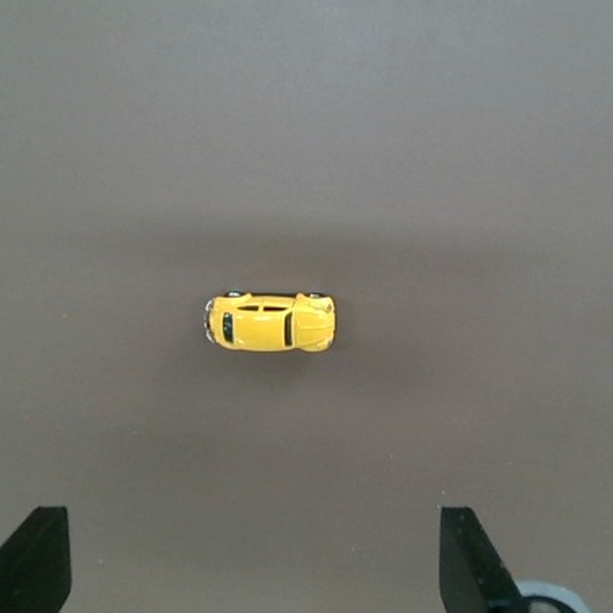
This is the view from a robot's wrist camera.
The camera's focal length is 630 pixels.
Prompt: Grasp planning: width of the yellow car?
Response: About 4.6 cm.

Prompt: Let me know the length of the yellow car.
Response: About 10.8 cm.

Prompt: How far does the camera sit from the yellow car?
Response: About 51.5 cm.

